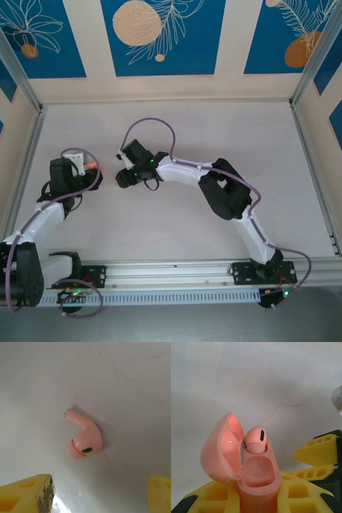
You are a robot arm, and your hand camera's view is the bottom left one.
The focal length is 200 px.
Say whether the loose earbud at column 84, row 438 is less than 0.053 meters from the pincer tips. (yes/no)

Yes

